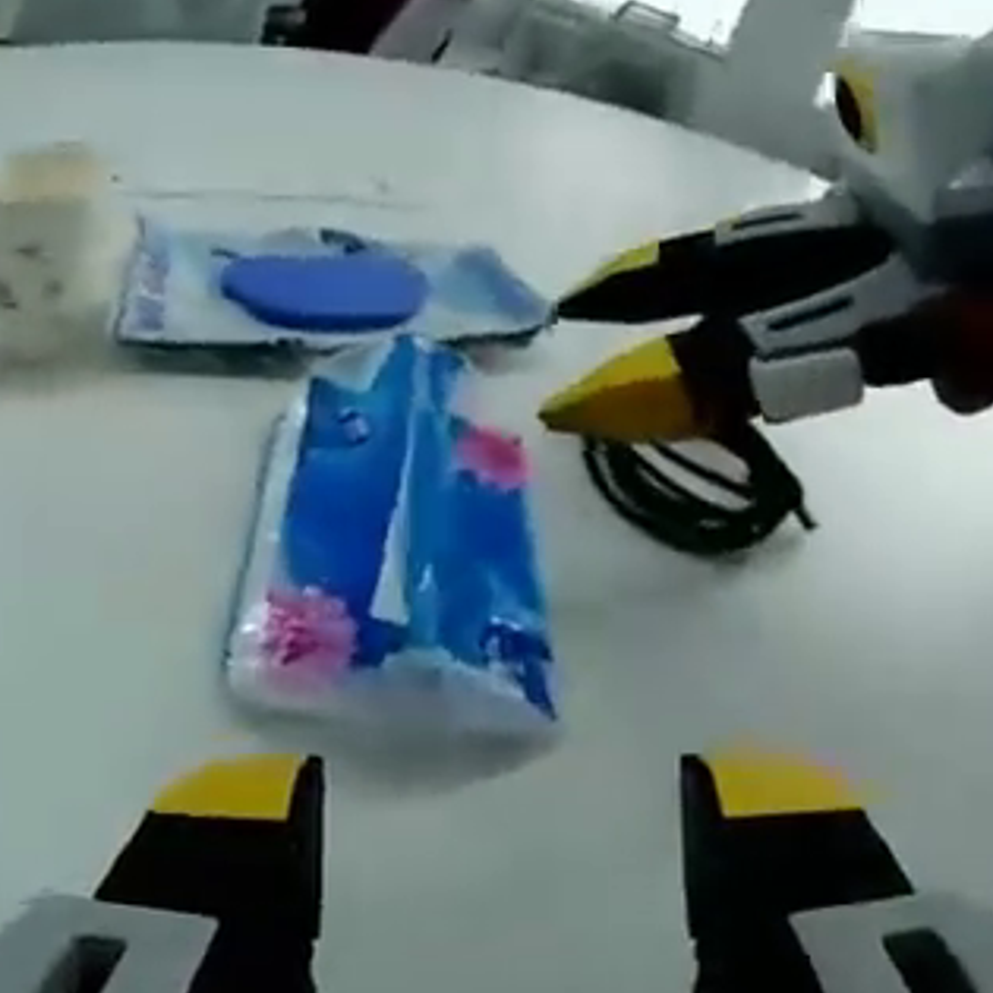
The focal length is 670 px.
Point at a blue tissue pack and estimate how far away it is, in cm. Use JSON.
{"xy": [392, 587], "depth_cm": 16.6}
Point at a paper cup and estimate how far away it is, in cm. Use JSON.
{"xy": [36, 212], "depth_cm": 19.6}
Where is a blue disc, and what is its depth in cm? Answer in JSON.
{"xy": [323, 291], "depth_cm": 31.4}
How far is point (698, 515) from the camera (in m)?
0.282
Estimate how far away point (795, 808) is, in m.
0.083
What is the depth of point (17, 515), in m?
0.184
